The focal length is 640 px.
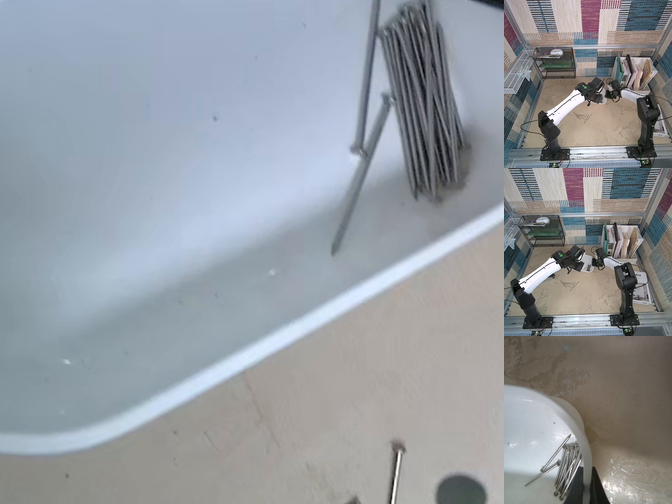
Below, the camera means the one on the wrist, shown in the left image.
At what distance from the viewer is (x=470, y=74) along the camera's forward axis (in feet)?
0.946

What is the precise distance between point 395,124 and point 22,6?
6.30 inches

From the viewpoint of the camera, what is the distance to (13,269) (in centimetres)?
30.8

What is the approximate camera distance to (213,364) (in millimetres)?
230

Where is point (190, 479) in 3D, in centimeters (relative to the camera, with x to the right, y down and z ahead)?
(-2.5, 10.2, 33.3)

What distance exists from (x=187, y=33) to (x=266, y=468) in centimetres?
19.2

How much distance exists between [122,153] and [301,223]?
7.9 cm

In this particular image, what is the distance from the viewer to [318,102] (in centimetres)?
30.7

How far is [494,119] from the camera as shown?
28.1 cm

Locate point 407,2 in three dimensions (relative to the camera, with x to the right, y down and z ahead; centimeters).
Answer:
(7.3, -11.1, 29.9)

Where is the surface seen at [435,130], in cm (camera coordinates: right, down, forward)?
(8.6, -5.5, 29.8)

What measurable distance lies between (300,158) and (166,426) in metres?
0.137

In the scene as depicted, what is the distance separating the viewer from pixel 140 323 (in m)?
0.294

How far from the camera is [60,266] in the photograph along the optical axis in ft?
1.015

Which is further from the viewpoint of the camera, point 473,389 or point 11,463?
point 11,463

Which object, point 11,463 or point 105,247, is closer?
point 105,247

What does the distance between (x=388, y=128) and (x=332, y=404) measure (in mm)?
127

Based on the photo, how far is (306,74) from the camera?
0.307 metres

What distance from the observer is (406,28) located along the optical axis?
0.299 m

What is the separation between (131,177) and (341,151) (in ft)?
0.296
